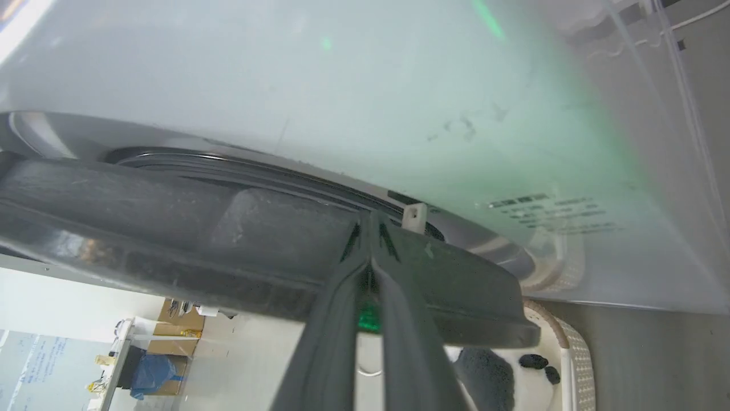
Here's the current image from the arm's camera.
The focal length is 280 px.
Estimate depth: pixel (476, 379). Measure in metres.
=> Depth: 0.436 metres.
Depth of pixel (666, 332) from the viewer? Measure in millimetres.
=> Depth: 365 millimetres.
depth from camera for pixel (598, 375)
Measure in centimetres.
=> Looks like 40.9 centimetres.
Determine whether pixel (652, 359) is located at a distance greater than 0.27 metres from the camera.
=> Yes.
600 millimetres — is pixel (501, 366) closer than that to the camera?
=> Yes.
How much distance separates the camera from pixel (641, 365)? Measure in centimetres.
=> It's 37.6 centimetres away.
